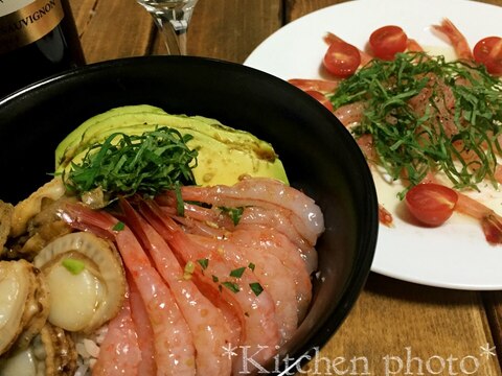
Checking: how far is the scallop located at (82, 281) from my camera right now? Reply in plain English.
Roughly 29.7 cm from the viewpoint.
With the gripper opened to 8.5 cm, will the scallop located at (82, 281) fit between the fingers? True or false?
True
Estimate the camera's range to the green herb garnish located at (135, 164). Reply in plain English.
The green herb garnish located at (135, 164) sits about 32.5 cm away.
